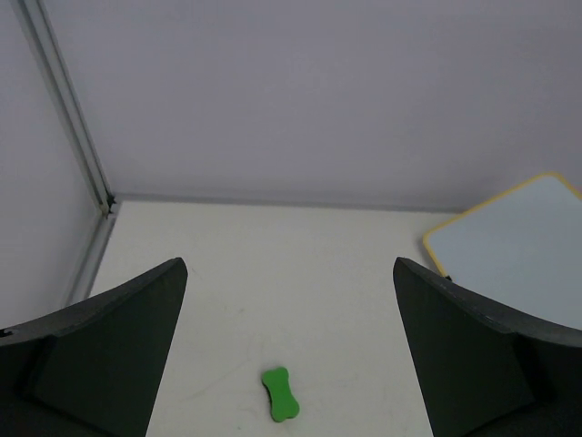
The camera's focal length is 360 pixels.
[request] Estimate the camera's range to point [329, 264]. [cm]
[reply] approx. 71.3 centimetres
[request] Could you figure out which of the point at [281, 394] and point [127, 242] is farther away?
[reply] point [127, 242]
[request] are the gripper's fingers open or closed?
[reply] they're open, with a wide gap between them.
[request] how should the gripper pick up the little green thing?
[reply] close the fingers gently across its narrow middle.
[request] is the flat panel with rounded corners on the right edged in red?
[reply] no, its edge is yellow
